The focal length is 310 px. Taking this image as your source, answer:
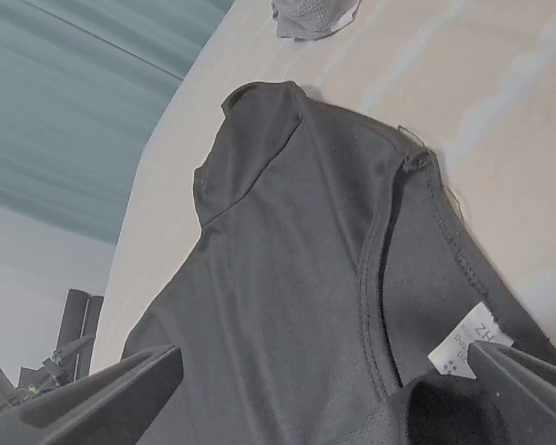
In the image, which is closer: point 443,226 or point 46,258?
point 443,226

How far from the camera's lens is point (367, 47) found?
20.9 centimetres

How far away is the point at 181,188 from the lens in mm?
524

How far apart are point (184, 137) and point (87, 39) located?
121.7 cm

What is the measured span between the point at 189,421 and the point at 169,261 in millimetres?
239

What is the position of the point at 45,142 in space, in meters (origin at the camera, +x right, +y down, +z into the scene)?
(-1.474, -0.465, 1.717)

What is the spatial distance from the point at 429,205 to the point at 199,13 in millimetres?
1566

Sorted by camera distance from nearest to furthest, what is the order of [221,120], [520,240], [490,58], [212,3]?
[520,240] → [490,58] → [221,120] → [212,3]

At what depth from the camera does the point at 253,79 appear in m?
0.40

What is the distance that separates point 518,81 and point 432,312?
0.360 feet

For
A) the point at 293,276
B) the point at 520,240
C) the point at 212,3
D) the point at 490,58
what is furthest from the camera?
the point at 212,3

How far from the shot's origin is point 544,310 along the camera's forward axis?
8.3cm

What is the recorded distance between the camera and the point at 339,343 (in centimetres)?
14.9

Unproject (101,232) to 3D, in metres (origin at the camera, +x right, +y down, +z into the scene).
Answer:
(-1.416, 0.097, 2.389)

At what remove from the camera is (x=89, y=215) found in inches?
87.79

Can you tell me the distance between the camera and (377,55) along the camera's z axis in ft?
0.65

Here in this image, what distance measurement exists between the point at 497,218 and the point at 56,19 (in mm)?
1902

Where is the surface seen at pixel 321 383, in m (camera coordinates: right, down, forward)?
(0.020, 0.082, 0.150)

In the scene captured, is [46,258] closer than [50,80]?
No

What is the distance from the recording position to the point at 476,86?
12.6cm

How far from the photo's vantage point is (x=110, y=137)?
1.75 m

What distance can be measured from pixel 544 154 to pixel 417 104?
0.08 m
